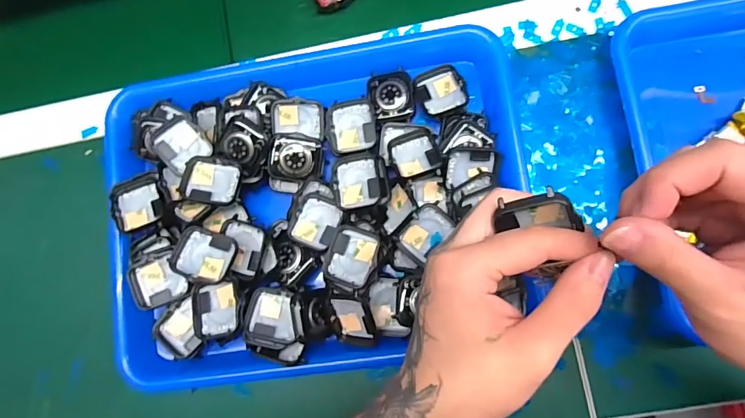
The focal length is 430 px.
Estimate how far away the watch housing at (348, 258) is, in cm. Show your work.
Endpoints: (362, 229), (342, 288)
Actual span ≈ 4.7 cm
Apparent span = √((362 - 342)² + (288 - 229)²) = 62 px
Distance = focal length × actual span / apparent span = 430 × 4.7 / 62 = 32.6 cm
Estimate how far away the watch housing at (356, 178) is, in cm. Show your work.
Endpoints: (360, 153), (360, 208)
Actual span ≈ 4.3 cm
Apparent span = 208 - 153 = 55 px
Distance = focal length × actual span / apparent span = 430 × 4.3 / 55 = 33.6 cm
